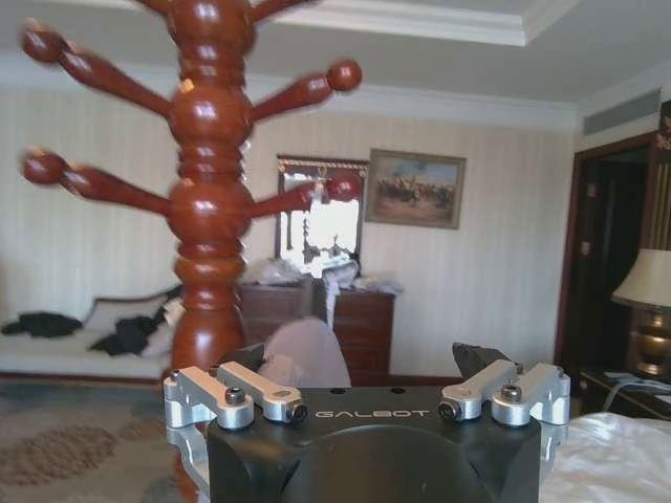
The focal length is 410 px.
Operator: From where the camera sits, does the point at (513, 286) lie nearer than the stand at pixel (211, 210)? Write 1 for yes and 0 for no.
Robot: 0
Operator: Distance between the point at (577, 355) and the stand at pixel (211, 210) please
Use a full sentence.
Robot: Between the point at (577, 355) and the stand at pixel (211, 210), the distance is 3.95 metres.
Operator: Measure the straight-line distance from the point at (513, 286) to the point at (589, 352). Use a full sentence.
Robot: The direct distance between the point at (513, 286) and the point at (589, 352) works out to 0.84 metres.
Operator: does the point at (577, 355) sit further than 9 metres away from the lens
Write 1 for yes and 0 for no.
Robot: 0
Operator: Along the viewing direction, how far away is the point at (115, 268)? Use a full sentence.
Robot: Along the camera's viewing axis, the point at (115, 268) is 3.39 metres out.
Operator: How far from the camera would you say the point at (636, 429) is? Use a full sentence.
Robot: Along the camera's viewing axis, the point at (636, 429) is 1.54 metres out.
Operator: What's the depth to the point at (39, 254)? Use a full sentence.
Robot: The point at (39, 254) appears at a camera distance of 3.34 metres.
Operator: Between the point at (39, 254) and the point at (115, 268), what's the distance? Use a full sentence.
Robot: Measured point to point, the point at (39, 254) and the point at (115, 268) are 0.61 metres apart.
